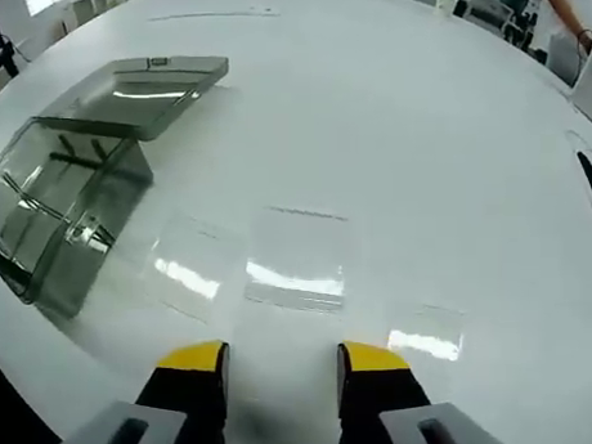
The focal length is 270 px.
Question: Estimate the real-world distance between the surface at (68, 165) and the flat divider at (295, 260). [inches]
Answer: 8.4 in.

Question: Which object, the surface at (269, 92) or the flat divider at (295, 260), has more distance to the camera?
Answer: The surface at (269, 92).

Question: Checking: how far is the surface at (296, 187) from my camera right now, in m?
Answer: 0.171 m.

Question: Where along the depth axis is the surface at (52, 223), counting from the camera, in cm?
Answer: 14.5 cm.

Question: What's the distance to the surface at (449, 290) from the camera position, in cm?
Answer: 13.9 cm.

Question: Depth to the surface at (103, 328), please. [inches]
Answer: 4.5 in.

